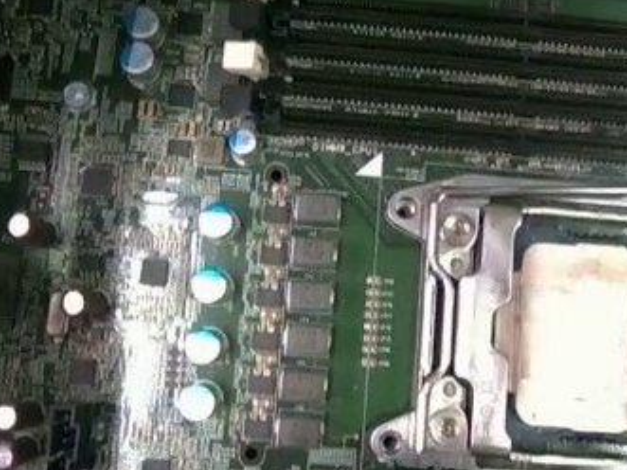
Operator: The socket at pixel column 442, row 321 to the green motherboard at pixel column 74, row 129, how far? Use inches. No need to be exact. Tell me briefly.
Robot: It's about 4 inches.
Operator: What is the distance between the camera and the socket at pixel column 442, row 321? Use inches. No need to be exact. Tell me briefly.
Robot: Close to 7 inches.
Operator: What's the camera's distance to the cpu at pixel column 593, row 328? Use inches. No need to be exact. Tell me briefly.
Robot: 7 inches.
